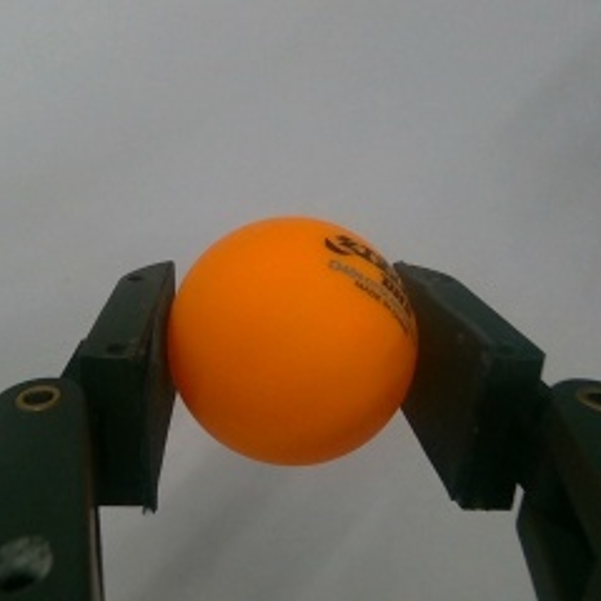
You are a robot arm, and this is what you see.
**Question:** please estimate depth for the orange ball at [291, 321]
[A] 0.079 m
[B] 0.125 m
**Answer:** A

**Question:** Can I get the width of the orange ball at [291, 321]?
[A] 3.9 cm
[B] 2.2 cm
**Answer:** A

